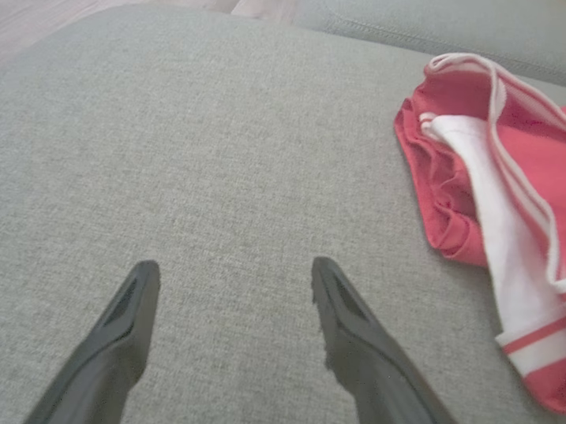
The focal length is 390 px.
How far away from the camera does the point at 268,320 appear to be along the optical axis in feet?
0.501

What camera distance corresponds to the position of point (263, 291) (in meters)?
0.161

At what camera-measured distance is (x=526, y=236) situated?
0.165 m

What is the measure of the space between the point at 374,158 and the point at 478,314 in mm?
103

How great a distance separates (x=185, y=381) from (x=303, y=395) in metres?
0.043

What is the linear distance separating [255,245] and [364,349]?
0.103 meters

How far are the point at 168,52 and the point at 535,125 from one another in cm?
24.9

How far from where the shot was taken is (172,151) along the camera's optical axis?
211 millimetres

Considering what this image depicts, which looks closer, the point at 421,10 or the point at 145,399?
the point at 145,399

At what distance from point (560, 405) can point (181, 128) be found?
21.6 centimetres

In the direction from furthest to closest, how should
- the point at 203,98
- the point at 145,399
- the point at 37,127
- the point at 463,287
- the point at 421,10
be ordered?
the point at 421,10 → the point at 203,98 → the point at 37,127 → the point at 463,287 → the point at 145,399

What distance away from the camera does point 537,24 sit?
619 mm

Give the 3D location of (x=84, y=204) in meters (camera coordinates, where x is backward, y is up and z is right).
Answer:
(-0.175, 0.004, -0.095)

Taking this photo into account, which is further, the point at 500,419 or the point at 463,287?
the point at 463,287

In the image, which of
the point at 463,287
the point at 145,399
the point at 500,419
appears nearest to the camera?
the point at 145,399

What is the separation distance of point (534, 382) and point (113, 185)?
19.6cm

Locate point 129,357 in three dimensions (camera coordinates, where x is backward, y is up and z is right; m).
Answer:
(-0.075, -0.030, -0.032)

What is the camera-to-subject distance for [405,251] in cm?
18.9

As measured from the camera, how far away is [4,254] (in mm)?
150

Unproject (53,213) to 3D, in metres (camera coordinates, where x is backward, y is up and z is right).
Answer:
(-0.169, 0.000, -0.108)

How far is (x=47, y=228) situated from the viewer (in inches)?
6.40

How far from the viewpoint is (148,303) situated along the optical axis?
0.088 meters

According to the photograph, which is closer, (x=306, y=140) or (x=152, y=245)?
(x=152, y=245)
